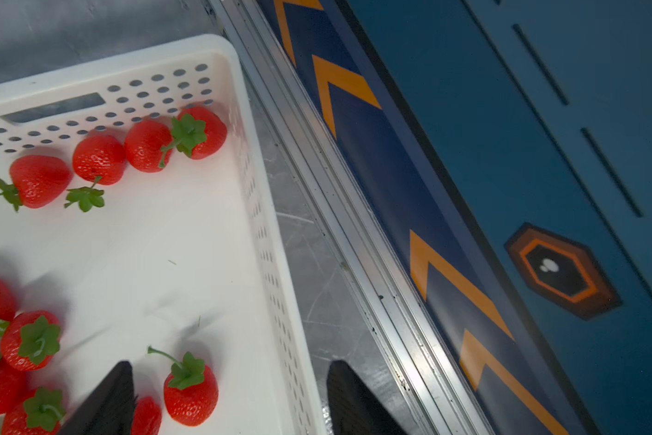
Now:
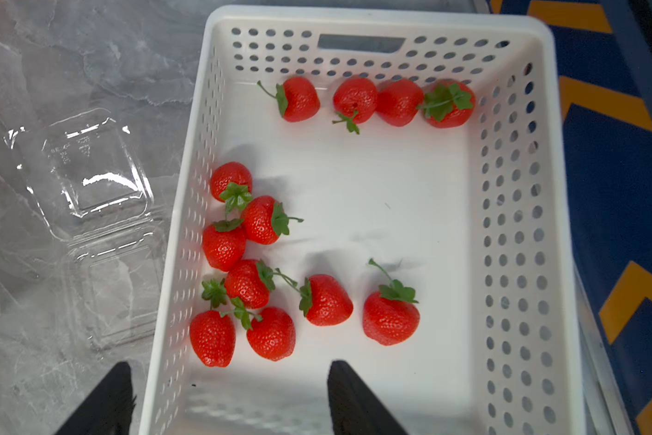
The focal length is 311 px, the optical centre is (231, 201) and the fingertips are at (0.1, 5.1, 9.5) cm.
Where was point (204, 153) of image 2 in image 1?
out of view
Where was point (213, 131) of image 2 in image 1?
out of view
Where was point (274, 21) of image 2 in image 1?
out of view
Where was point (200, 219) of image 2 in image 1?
out of view
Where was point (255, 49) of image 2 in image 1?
out of view
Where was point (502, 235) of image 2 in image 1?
[278, 255]
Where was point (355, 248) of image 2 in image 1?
[150, 323]
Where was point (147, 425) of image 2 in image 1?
out of view
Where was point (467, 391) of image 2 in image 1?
[290, 427]
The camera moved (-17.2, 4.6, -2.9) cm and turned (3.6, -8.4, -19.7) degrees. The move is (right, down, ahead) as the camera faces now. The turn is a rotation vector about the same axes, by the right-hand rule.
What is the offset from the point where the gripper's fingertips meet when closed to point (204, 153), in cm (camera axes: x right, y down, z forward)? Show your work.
In image 1: out of view, so can't triangulate
Depth by eye ≈ 26.8 cm
Right of the camera ≈ -2.4 cm
Down from the camera ≈ -3.8 cm
Offset = (right, down, depth) - fingertips = (-2.4, -3.8, 26.8) - (0.1, 5.1, 9.5) = (-2.5, -8.9, 17.3) cm
Between the fingers? no
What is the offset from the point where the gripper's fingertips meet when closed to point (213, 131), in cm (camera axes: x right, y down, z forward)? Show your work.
In image 1: out of view, so can't triangulate
Depth by eye ≈ 29.1 cm
Right of the camera ≈ -1.7 cm
Down from the camera ≈ -6.1 cm
Offset = (right, down, depth) - fingertips = (-1.7, -6.1, 29.1) - (0.1, 5.1, 9.5) = (-1.8, -11.2, 19.6) cm
Between the fingers? no
